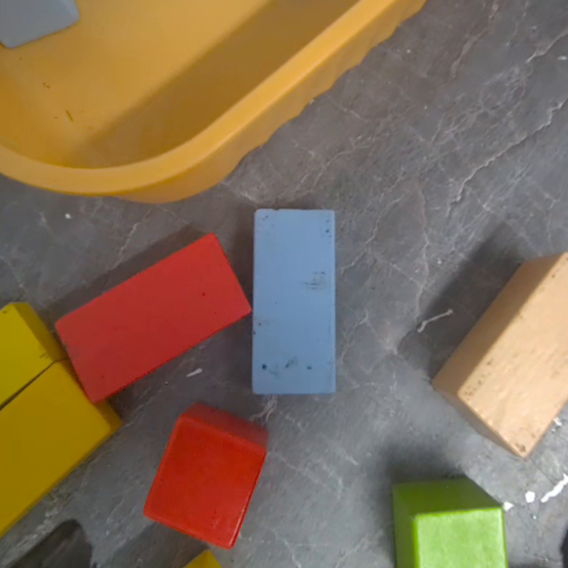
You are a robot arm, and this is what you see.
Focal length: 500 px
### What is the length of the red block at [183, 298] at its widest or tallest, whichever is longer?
Probably 60 mm.

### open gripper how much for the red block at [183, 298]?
That'd be about 29 mm.

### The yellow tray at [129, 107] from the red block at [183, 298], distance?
Just about 73 mm.

